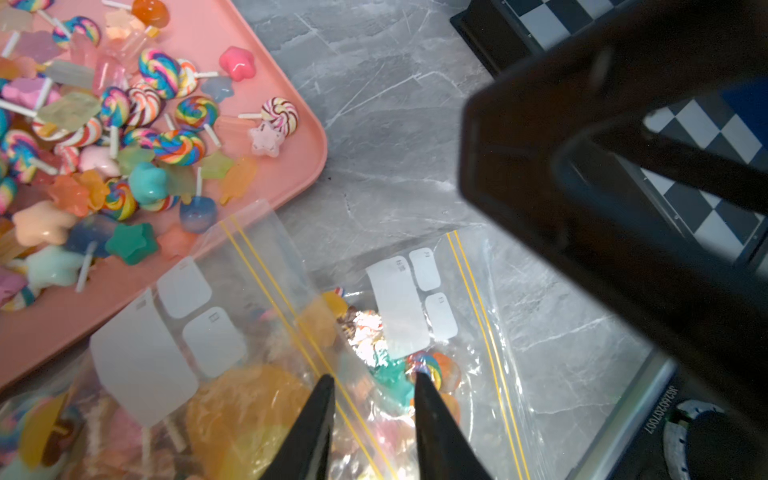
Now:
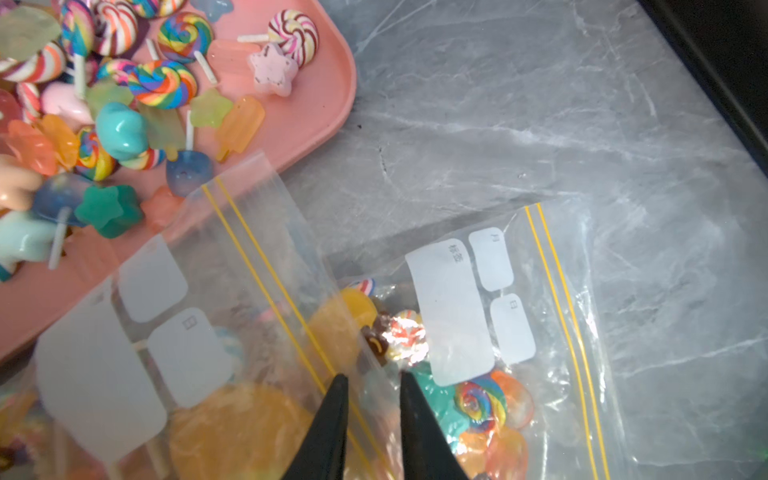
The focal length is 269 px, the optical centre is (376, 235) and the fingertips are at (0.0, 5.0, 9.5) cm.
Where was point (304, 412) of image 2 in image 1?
[296, 380]
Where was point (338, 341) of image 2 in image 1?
[321, 329]
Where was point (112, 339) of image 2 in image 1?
[154, 331]
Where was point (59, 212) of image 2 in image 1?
[88, 245]
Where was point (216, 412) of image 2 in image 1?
[233, 381]
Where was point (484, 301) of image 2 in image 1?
[421, 298]
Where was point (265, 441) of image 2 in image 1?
[269, 401]
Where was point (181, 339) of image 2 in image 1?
[208, 329]
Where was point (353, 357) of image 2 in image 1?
[332, 340]
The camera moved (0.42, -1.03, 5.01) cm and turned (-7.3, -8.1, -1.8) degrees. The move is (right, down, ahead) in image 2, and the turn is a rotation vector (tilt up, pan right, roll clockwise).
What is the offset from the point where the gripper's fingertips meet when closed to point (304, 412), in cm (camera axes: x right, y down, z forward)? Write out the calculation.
Match in image 1: (296, 380)
Lens distortion: small
With the camera's turn undone = (296, 380) rotated by (7.3, 8.1, 1.8) degrees = (336, 333)
Parallax in y = 333 - 412 = -79 px
Pixels from centre = 333 - 235 = 98 px
Depth = (focal length · move down - pixels from centre · move ahead) / parallax = (269 · (-1.03) - 98 · 5.01) / (-79) = (-277.07 - 490.98) / (-79) = -768.05 / (-79) = 9.7 cm
Right of the camera ≈ -2.6 cm
Down from the camera ≈ 6.0 cm
From the fingertips = (right, down, depth) - fingertips = (-2.6, 6.0, 9.7) - (0.0, 5.0, 9.5) = (-2.6, 1.0, 0.2) cm
If I closed now, would that point be between the fingertips? maybe
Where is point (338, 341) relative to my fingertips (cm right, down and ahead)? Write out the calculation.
Match in image 1: (321, 329)
Lens distortion: small
With the camera's turn undone = (321, 329) rotated by (7.3, 8.1, 1.8) degrees = (359, 290)
Parallax in y = 290 - 341 = -51 px
Pixels from centre = 290 - 235 = 55 px
Depth = (focal length · move down - pixels from centre · move ahead) / parallax = (269 · (-1.03) - 55 · 5.01) / (-51) = (-277.07 - 275.55) / (-51) = -552.62 / (-51) = 10.8 cm
Right of the camera ≈ -1.5 cm
Down from the camera ≈ 4.0 cm
From the fingertips = (right, down, depth) - fingertips = (-1.5, 4.0, 10.8) - (0.0, 5.0, 9.5) = (-1.5, -1.0, 1.3) cm
If I closed now, would that point be between the fingertips? no
